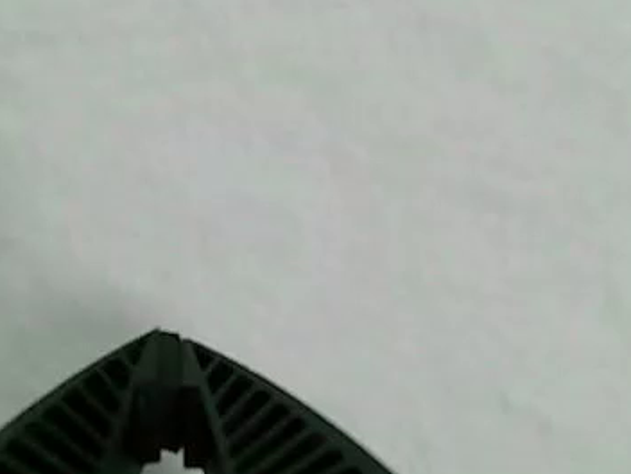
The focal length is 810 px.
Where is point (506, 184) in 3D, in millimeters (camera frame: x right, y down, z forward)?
(33, -9, 144)

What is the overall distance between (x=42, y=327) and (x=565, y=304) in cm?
9.6

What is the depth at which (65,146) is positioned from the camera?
158 mm

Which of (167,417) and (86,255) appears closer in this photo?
(167,417)

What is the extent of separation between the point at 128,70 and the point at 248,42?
2.5 cm

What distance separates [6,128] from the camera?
16.1 cm

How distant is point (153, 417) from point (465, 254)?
0.203 ft

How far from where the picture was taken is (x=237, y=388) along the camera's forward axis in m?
0.116

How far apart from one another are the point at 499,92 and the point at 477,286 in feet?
0.112

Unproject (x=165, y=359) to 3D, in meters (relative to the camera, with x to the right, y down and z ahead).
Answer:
(-0.023, 0.019, 0.121)

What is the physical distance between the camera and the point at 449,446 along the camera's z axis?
140 mm

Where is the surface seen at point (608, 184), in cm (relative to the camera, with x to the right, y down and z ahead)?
(4.8, -0.9, 14.1)

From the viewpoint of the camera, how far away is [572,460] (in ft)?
0.450

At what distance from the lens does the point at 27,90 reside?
6.34 inches

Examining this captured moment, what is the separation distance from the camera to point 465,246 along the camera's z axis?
14.4 centimetres

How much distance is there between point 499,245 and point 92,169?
0.078 m

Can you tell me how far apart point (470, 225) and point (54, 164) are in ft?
0.266

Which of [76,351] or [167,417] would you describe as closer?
[167,417]

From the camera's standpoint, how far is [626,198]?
0.462ft

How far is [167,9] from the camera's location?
6.23 inches
